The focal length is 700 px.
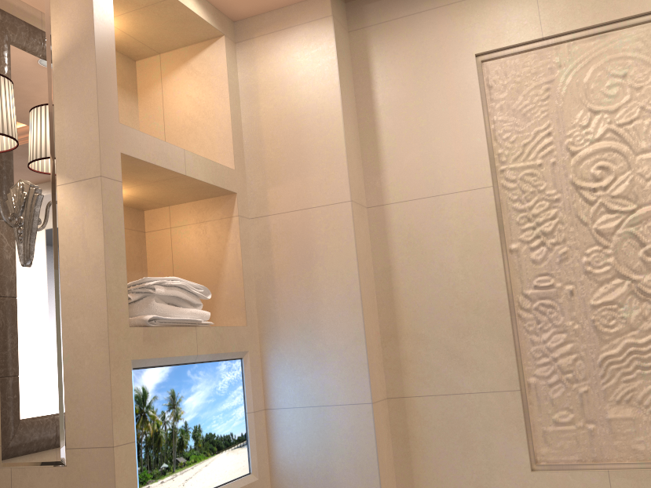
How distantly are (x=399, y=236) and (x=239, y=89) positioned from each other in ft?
2.50

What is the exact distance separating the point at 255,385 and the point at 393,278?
572 mm

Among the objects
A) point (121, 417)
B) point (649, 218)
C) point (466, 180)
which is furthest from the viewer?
point (466, 180)

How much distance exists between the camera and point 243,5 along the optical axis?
2377mm

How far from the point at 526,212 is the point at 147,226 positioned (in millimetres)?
1283

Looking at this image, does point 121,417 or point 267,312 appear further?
point 267,312

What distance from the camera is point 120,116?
94.5 inches

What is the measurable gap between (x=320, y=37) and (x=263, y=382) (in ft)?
3.84

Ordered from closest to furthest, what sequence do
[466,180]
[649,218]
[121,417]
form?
[121,417]
[649,218]
[466,180]

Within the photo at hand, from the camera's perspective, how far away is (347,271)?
2.22 meters

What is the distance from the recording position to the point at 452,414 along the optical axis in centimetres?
220

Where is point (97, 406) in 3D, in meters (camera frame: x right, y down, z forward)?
(-0.53, 0.38, 1.61)

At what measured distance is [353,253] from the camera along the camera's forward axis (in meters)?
2.22

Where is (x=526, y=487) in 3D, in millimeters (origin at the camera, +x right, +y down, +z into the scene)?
(601, 729, 2098)

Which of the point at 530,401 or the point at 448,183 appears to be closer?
the point at 530,401

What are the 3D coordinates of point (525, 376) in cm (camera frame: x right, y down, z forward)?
(62, 41, 216)

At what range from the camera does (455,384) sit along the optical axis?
86.9 inches

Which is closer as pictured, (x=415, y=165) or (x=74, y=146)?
(x=74, y=146)

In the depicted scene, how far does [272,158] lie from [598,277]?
3.62 ft

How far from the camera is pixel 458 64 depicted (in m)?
2.31

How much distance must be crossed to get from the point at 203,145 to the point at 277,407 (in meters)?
0.92

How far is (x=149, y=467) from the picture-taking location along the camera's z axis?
172cm

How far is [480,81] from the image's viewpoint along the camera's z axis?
2.29m
